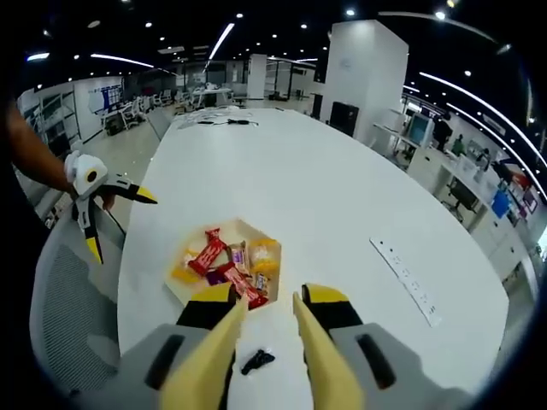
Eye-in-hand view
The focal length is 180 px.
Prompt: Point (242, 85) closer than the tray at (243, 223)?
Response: no

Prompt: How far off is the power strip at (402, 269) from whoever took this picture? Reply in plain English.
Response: 1.1 feet or so.

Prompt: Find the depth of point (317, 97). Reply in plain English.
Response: It's roughly 10.0 feet from the lens.

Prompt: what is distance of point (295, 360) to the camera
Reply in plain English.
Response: Estimated at 0.6 feet.

